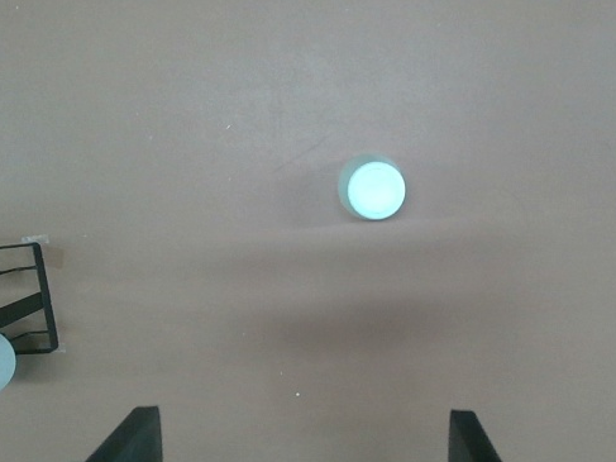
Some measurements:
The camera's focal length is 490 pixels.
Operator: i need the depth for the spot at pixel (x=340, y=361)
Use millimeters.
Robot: Roughly 586 mm.
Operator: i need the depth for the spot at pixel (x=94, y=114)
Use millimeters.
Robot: Roughly 563 mm.
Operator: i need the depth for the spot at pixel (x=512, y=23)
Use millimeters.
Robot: Roughly 524 mm.
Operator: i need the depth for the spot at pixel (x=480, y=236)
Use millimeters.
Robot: Roughly 557 mm.
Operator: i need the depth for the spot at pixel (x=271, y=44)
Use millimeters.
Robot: Roughly 542 mm.
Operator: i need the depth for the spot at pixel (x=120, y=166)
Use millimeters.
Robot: Roughly 570 mm.
